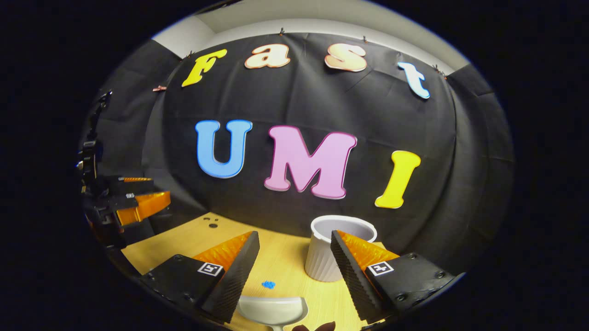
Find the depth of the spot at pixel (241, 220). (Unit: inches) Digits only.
29.4
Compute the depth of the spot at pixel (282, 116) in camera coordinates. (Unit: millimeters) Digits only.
576
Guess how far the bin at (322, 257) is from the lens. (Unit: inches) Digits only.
14.4
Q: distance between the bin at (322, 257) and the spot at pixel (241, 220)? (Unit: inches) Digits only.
21.4
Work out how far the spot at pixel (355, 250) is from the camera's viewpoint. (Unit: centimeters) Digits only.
9.6
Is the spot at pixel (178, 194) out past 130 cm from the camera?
No
